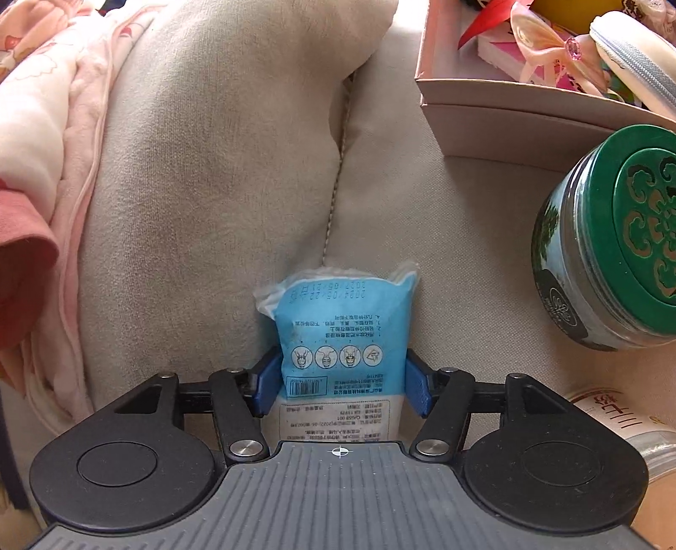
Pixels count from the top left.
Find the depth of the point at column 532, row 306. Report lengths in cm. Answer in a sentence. The camera is separated from the point at column 532, row 306 by 13.0 centimetres.
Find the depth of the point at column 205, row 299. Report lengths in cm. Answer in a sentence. The camera is separated from the point at column 205, row 299 by 11.3 centimetres.
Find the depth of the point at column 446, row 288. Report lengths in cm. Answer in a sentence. The camera is separated from the point at column 446, row 288 by 15.2 centimetres.
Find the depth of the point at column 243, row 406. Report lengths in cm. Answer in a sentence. The camera is separated from the point at column 243, row 406 by 7.8 centimetres.
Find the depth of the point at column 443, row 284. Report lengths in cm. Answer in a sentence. The camera is separated from the point at column 443, row 284 by 15.3 centimetres.
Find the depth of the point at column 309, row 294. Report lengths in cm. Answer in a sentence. The camera is separated from the point at column 309, row 294 by 11.7 centimetres.
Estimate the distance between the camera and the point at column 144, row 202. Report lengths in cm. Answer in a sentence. From where the picture was taken, the point at column 144, row 202 is about 8.9 centimetres away.
